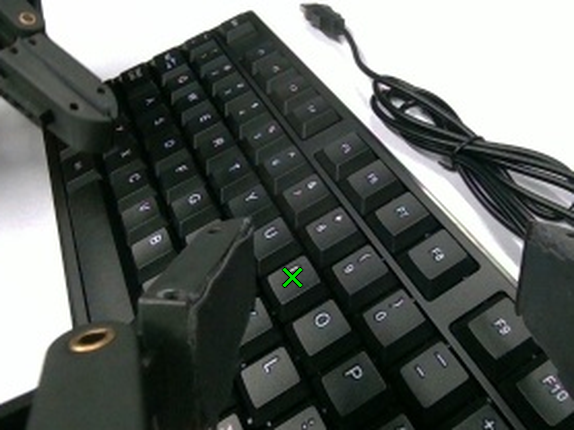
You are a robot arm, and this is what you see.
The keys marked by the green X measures 16 millimetres across.
